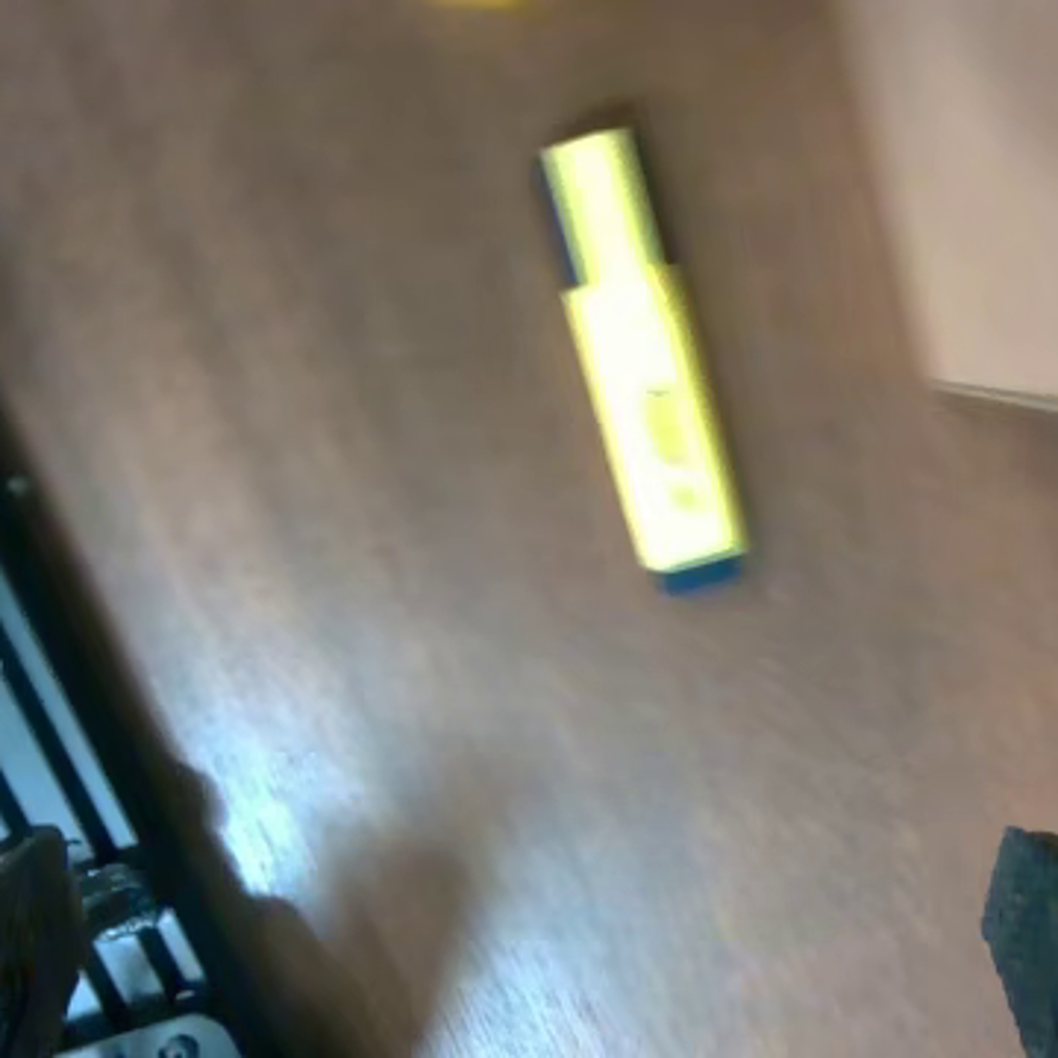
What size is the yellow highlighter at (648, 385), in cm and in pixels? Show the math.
Physical size: about 11.8 cm
Opposite edges: (576, 136), (706, 582)
Apparent size = sqrt((706 - 576)^2 + (582 - 136)^2) = 465 px
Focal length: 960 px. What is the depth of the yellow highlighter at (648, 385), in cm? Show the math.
Depth = focal length * physical size / apparent size = 960 * 11.8 / 465 = 24.4 cm
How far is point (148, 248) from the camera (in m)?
0.25
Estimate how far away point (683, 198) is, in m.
0.24
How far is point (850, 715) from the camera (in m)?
0.27
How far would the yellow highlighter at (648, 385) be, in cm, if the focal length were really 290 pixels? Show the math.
Depth = focal length * physical size / apparent size = 290 * 11.8 / 465 = 7.4 cm
